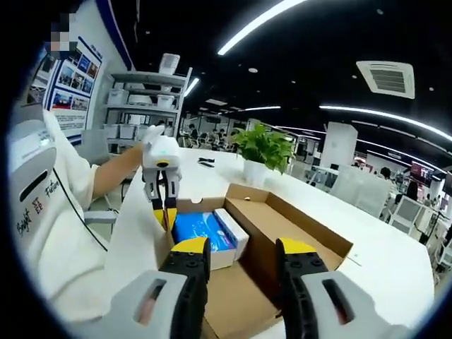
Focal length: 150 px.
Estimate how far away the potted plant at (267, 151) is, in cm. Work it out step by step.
Real span ≈ 27.4 cm
Opposite edges: (244, 158), (291, 145)
Span in the image = sqrt((291 - 244)^2 + (158 - 145)^2) = 49 px
Distance from the camera = focal length * real span / span in the image = 150 * 27.4 / 49 = 83.9 cm
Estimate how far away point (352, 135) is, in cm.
396.4
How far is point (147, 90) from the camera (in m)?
2.585
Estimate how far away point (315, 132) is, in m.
4.696
